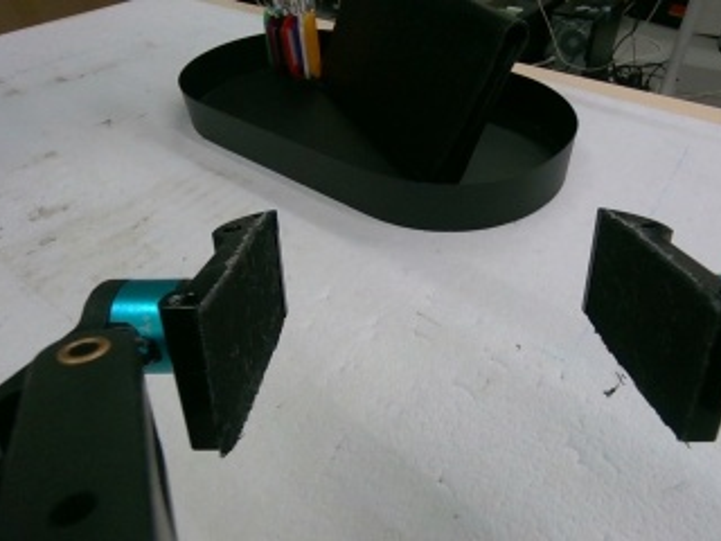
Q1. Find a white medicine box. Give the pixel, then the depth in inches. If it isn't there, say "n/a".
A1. n/a

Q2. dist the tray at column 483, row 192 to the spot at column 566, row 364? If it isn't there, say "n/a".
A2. ~3.7 inches

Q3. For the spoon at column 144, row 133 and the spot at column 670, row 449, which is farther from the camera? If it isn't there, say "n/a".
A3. n/a

